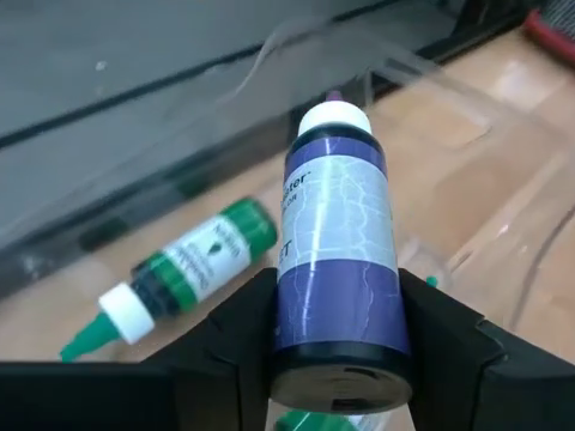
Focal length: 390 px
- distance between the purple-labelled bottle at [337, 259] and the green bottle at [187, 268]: 5.5 inches.
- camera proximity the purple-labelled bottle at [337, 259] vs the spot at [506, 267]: The purple-labelled bottle at [337, 259].
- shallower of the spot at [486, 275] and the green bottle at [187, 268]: The green bottle at [187, 268].
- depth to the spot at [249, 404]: 2.7 inches.
